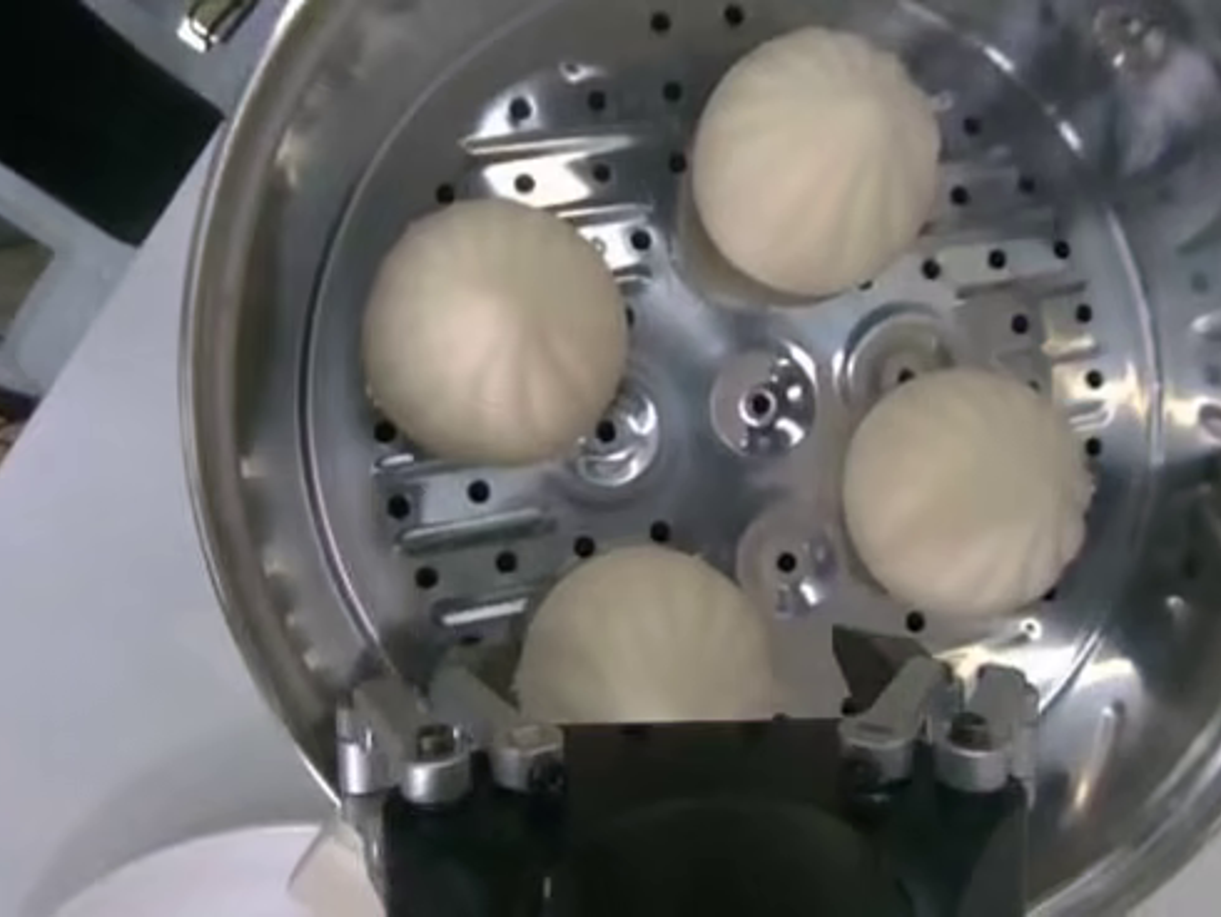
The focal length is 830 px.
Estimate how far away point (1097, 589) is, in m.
0.267
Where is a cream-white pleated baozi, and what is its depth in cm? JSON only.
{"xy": [494, 310], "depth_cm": 20.4}
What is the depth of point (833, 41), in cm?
22.5
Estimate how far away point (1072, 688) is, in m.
0.259
